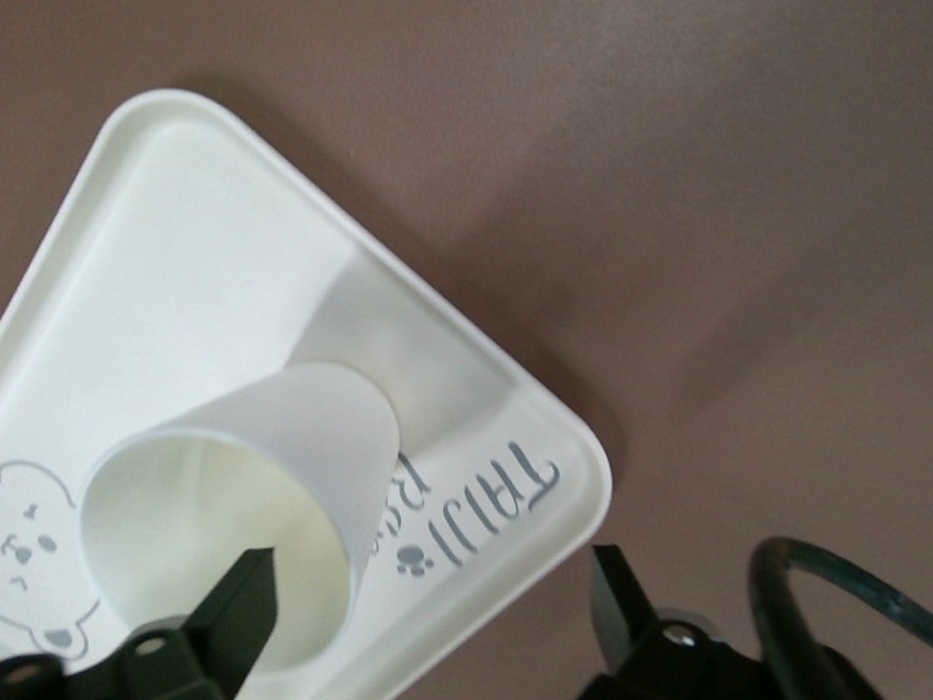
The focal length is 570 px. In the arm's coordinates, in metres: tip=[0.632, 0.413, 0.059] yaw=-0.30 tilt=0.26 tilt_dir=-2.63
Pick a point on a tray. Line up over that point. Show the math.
Tray: pixel (196, 269)
Spot straight below the gripper: (466, 464)
Gap right in the picture: about -0.100 m
Gap up in the picture: about 0.074 m
Picture right, in the arm's axes = (cos(yaw), sin(yaw)) = (cos(-0.30), sin(-0.30)) = (0.955, -0.296)
Picture up, in the arm's axes = (-sin(yaw), cos(yaw)) = (0.296, 0.955)
Move = gap right * picture right + gap up * picture up = -0.100 * (0.955, -0.296) + 0.074 * (0.296, 0.955) = (-0.074, 0.100) m
Goal = tip + move = (0.632, 0.413) + (-0.074, 0.100) = (0.558, 0.513) m
Length of the move = sqrt((-0.074)^2 + 0.100^2) = 0.124 m
Lined up to begin with (within 0.02 m)? 0.124 >= 0.02, so no
